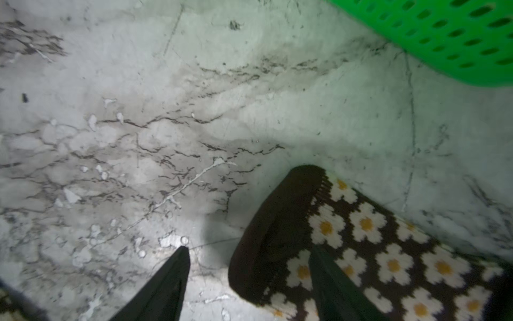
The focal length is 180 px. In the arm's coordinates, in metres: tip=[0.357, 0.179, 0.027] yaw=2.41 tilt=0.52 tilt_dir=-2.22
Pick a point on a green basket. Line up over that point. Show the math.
Green basket: pixel (457, 34)
Going straight down, the gripper lands at: (251, 251)
Error right in the image ≈ 0.090 m
Error up in the image ≈ 0.100 m
Image right, in the arm's axes = (cos(yaw), sin(yaw)) = (cos(2.41), sin(2.41)) = (-0.744, 0.668)
Image up, in the arm's axes = (-sin(yaw), cos(yaw)) = (-0.668, -0.744)
Move = error right × image right + error up × image up = 0.090 × (-0.744, 0.668) + 0.100 × (-0.668, -0.744) = (-0.134, -0.014) m
Goal = tip + move = (0.357, 0.179) + (-0.134, -0.014) = (0.223, 0.165) m
Length of the move = √((-0.134)² + (-0.014)²) = 0.135 m
Lined up to begin with (within 0.02 m)? 0.135 ≥ 0.02, so no
